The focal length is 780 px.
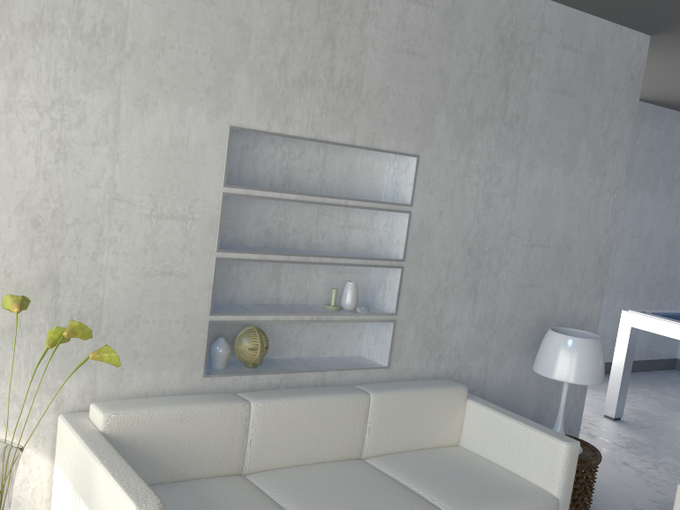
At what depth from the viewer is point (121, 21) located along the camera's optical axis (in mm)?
2712

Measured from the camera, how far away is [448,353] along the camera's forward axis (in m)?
3.82

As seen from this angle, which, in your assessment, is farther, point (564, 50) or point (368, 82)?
point (564, 50)

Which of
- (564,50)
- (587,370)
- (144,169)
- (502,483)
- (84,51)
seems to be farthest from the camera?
(564,50)

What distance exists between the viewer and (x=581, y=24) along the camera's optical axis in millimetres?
3955

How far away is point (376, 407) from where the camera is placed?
3.31 m

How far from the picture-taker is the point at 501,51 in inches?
145

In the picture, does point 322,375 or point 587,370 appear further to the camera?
point 587,370

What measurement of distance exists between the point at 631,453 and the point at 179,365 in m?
3.29

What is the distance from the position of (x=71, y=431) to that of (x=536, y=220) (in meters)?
2.48

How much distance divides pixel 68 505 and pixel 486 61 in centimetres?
256

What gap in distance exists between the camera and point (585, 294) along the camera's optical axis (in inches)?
170

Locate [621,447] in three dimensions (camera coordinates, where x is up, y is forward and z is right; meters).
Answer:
(-1.27, 5.08, 1.86)

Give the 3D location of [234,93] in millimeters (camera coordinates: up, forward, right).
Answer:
(607, 2979, -395)

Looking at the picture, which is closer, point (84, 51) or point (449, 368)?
point (84, 51)

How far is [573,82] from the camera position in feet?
13.1

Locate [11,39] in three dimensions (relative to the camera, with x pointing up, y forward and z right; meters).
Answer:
(0.68, 2.53, -1.04)

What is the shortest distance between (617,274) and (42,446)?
5653mm

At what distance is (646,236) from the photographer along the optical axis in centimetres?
725

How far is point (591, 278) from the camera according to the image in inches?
171

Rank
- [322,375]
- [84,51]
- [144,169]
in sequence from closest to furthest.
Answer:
[84,51] < [144,169] < [322,375]

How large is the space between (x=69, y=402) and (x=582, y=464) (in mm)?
2330

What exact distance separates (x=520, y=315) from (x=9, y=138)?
2597 mm
